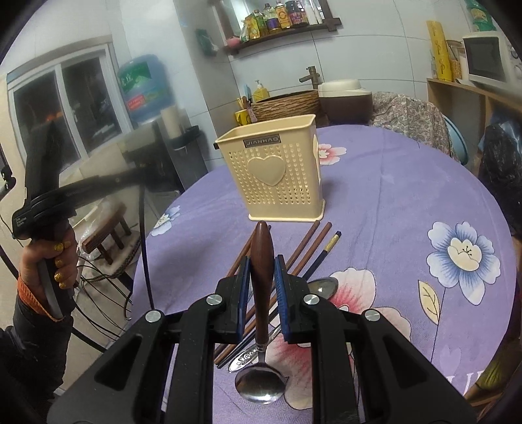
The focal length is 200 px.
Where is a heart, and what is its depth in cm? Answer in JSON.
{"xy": [269, 170], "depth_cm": 27.9}
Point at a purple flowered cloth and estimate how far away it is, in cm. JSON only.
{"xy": [424, 252], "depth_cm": 19.6}
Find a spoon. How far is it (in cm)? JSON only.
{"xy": [325, 287], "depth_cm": 21.2}
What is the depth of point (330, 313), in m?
0.068
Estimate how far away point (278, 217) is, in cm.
33.6
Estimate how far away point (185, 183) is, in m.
1.081
